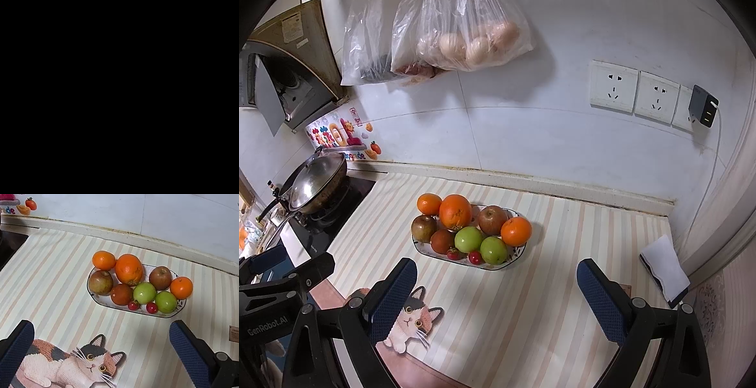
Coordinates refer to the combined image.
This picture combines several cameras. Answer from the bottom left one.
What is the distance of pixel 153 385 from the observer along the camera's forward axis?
1.119 feet

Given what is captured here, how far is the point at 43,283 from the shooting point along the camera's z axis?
0.476 m

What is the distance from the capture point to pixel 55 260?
1.723ft

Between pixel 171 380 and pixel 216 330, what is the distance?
19.0 cm

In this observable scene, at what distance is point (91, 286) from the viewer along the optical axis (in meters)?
0.420

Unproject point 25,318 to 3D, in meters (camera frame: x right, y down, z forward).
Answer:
(-0.261, 0.085, 0.411)

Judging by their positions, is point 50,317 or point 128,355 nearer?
point 128,355

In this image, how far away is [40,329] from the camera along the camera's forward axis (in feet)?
1.308

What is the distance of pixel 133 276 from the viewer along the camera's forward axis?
1.384ft

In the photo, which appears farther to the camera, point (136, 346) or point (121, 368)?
point (136, 346)

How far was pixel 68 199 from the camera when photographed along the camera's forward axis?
483 mm

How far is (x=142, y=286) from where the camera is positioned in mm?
414

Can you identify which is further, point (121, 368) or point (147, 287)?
point (147, 287)

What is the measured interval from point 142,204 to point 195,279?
286 millimetres

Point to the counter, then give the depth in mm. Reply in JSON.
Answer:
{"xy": [56, 284], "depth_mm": 477}

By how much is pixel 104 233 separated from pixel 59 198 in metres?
0.206

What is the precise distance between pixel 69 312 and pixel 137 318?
183 millimetres

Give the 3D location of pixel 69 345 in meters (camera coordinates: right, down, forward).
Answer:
(-0.120, 0.136, 0.385)
